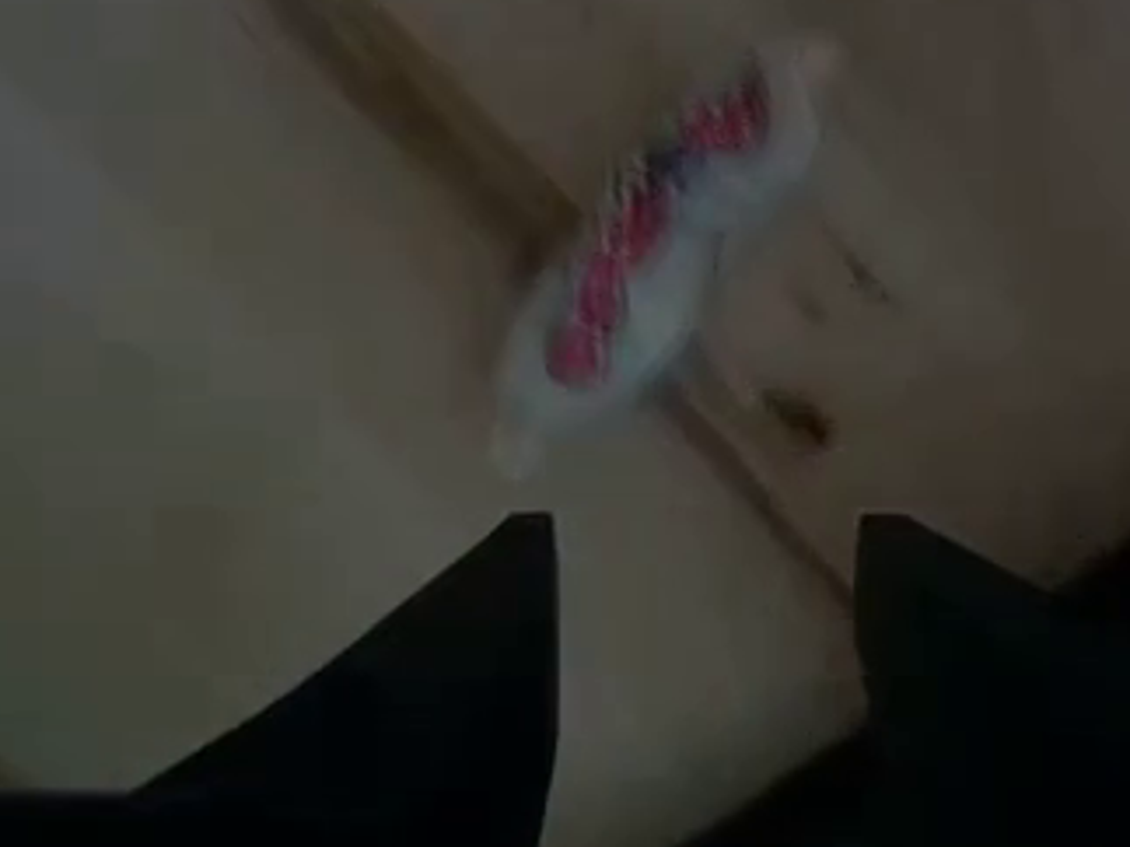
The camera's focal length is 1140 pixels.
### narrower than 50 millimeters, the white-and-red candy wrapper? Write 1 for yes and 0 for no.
1

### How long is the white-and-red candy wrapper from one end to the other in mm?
82

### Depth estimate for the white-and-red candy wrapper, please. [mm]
166

